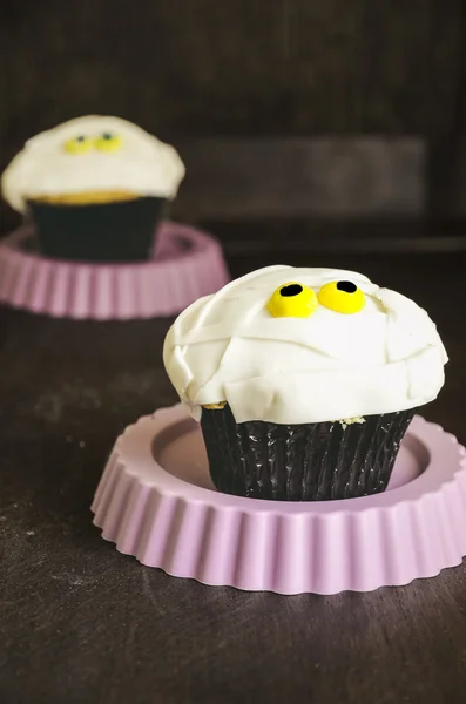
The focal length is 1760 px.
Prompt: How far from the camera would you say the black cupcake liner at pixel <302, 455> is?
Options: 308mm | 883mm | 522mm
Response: 522mm

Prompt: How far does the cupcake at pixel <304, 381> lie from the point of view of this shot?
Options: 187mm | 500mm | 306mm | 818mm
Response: 500mm

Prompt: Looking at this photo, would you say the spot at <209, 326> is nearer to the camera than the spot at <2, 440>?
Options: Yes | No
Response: Yes

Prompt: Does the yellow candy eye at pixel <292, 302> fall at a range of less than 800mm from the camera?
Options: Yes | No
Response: Yes

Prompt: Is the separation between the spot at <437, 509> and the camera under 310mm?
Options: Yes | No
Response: No

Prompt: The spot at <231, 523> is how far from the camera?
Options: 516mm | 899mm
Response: 516mm

